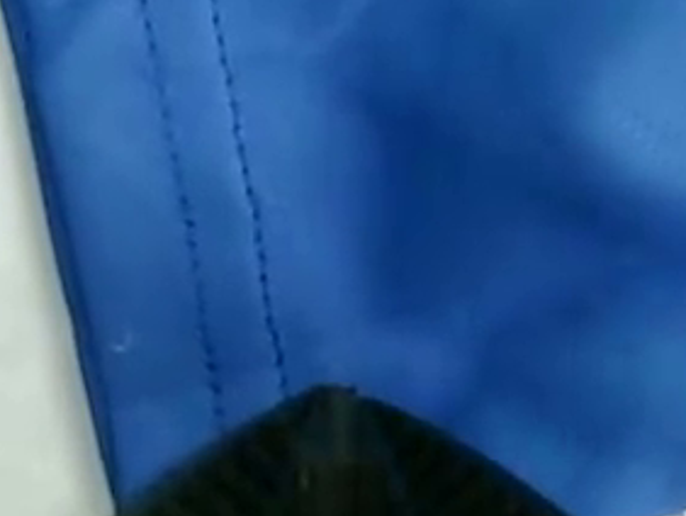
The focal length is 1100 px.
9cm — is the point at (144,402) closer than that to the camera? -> no
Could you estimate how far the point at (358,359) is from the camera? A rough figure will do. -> 12cm
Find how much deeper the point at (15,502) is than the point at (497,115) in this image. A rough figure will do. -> 2cm
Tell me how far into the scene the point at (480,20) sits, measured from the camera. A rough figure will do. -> 12cm
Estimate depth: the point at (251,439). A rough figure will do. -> 11cm
